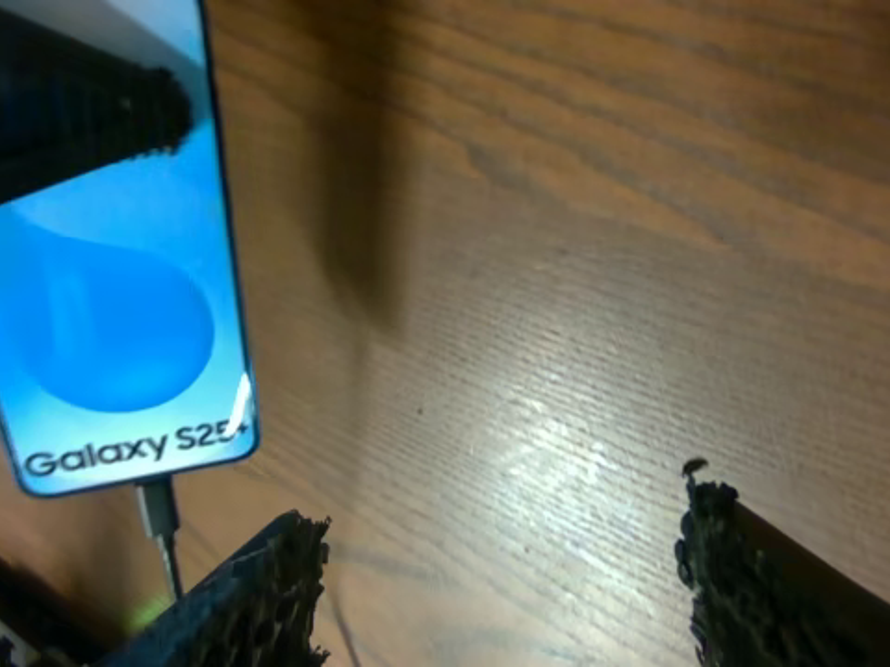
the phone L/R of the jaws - Left.
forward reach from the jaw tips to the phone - 0.097 metres.
